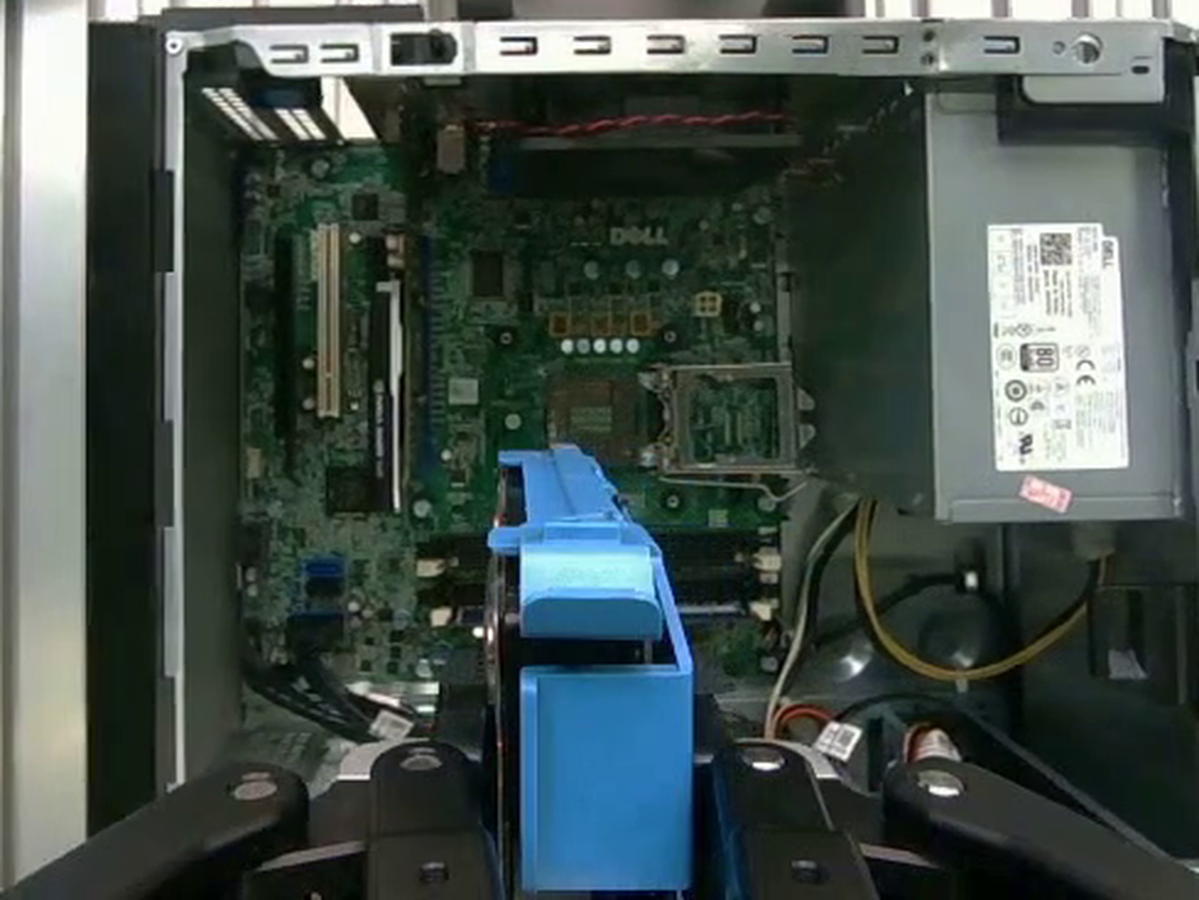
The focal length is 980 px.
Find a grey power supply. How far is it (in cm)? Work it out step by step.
Location: (1058, 337)
Opposite edges: (990, 87), (990, 521)
Span in the image = 521 - 87 = 434 px
Physical span ≈ 13.7 cm
Distance = focal length * physical span / span in the image = 980 * 13.7 / 434 = 30.9 cm
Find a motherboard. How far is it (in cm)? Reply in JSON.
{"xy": [540, 361], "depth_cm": 44.3}
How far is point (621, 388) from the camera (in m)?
0.439
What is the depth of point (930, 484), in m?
0.306
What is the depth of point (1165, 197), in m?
0.306
